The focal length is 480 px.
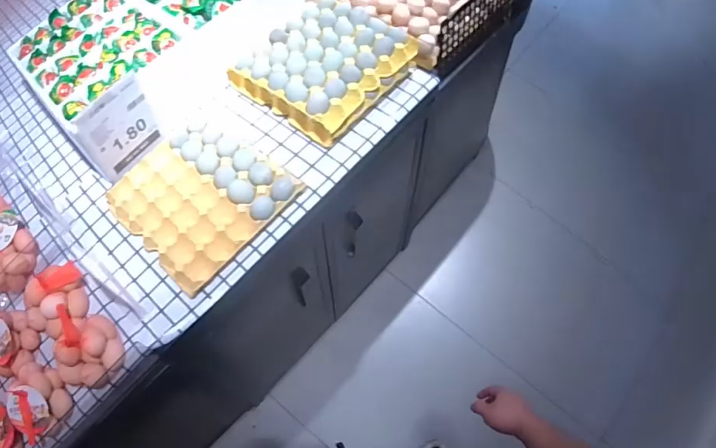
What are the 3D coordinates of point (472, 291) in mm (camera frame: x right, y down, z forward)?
(438, 256, 1772)

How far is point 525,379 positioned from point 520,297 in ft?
1.063

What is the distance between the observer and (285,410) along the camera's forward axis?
4.997ft

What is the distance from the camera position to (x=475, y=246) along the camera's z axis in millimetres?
1842

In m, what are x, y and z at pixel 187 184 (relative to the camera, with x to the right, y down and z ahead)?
(-0.312, -0.073, 0.835)

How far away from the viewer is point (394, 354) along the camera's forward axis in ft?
5.362

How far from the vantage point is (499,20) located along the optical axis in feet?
3.934

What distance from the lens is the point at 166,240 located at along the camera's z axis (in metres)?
0.786

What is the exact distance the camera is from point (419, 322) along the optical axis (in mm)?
1683

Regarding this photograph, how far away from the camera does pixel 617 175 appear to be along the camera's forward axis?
1982 millimetres

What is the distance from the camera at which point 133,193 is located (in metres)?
0.832

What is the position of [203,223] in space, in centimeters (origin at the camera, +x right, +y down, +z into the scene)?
(-26.9, 0.0, 80.0)

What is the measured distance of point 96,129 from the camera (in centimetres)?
74.6
